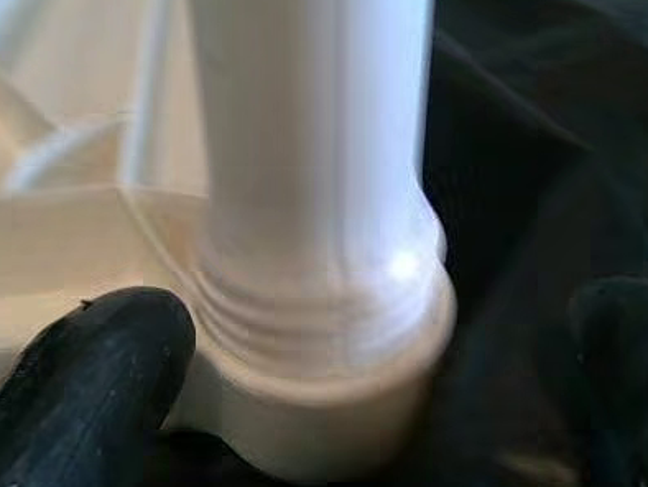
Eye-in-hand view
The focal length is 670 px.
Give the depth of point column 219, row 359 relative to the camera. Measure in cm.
10.4 cm
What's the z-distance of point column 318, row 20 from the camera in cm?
7.5 cm
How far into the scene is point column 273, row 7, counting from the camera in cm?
7.4 cm
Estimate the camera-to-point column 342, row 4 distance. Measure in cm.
7.4 cm
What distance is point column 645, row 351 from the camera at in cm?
7.9 cm
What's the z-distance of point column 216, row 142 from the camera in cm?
9.0 cm
